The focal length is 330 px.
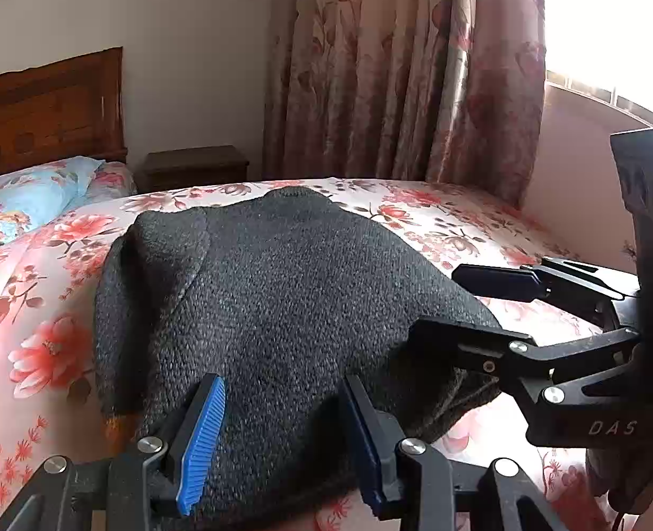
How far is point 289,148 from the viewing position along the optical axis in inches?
55.44

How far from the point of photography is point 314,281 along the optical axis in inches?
6.22

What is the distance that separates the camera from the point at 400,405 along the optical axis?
0.120 meters

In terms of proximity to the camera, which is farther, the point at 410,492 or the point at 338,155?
the point at 338,155

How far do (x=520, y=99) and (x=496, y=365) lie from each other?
0.672 meters

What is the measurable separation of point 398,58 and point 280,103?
85.7 centimetres

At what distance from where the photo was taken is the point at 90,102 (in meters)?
1.144

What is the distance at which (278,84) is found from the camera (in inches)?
54.43

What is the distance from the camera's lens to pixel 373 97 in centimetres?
84.7

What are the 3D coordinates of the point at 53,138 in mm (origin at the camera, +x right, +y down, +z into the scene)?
(-1290, -678, 1101)

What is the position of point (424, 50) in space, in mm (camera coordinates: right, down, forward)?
(232, -477, 592)

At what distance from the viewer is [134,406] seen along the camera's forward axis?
111 millimetres

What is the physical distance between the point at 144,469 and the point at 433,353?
0.113 meters

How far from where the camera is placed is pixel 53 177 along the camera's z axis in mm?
762

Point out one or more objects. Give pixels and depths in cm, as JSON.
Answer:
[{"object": "sweater", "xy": [283, 308], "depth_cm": 14.1}]

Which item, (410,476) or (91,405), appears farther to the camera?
(91,405)

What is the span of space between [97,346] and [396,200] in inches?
18.07
